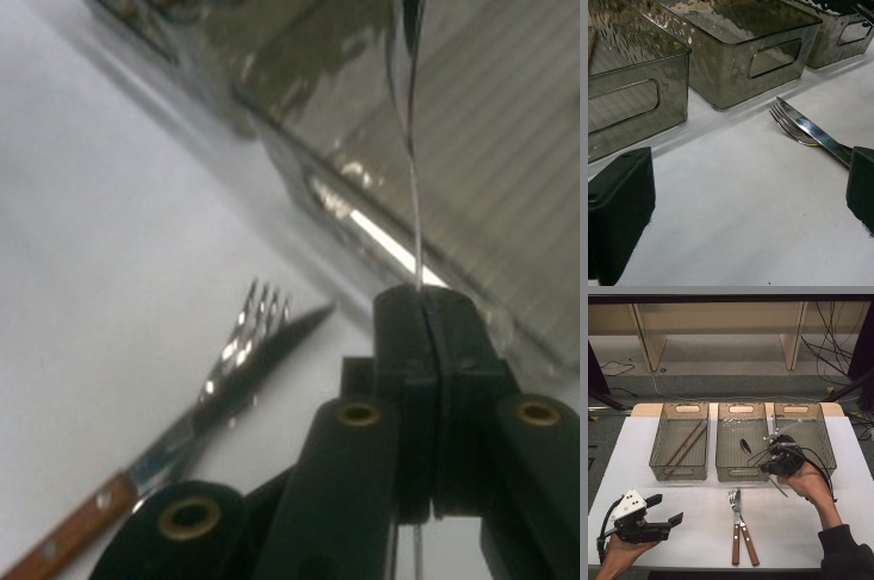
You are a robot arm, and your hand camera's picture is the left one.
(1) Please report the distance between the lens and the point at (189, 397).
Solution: 0.235 metres
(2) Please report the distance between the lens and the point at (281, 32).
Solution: 0.188 metres
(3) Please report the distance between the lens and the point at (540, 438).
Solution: 0.060 metres
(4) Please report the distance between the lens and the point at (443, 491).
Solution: 0.076 metres
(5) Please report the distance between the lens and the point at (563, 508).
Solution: 0.050 metres
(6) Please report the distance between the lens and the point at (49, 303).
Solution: 0.268 metres
